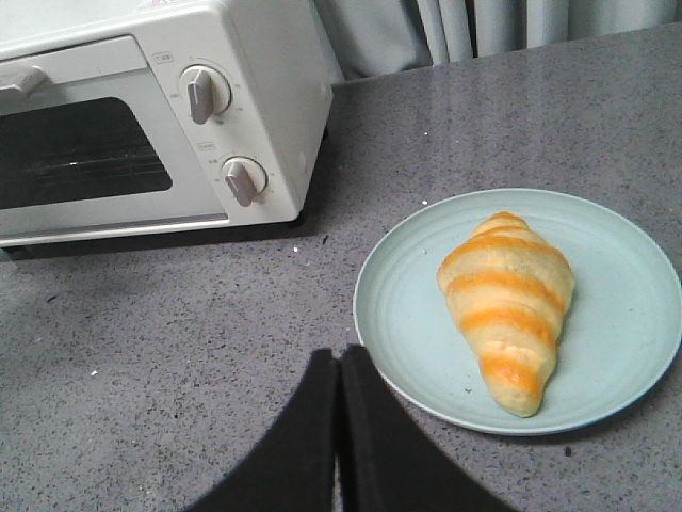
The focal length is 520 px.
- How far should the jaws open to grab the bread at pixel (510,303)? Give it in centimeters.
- 7.6 cm.
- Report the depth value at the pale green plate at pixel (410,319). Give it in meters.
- 0.366 m.
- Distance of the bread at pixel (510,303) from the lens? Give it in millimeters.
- 308 mm.
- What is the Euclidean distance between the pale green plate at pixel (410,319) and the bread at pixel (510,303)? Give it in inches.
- 3.1 in.
